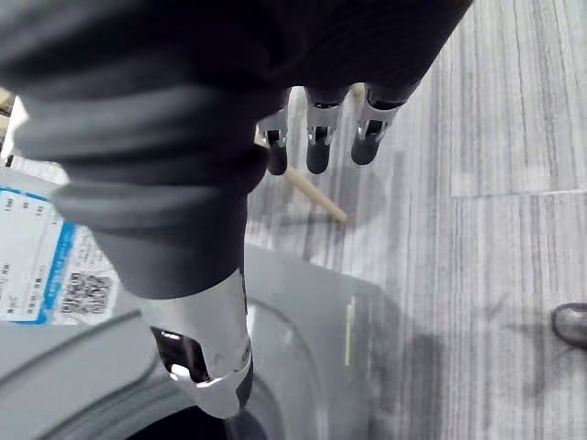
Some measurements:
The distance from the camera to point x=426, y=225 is 55.4 centimetres.
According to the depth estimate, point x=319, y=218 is 69.0 centimetres from the camera.
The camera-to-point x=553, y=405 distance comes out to 39.8 centimetres.
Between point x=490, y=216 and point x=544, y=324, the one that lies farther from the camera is point x=490, y=216.
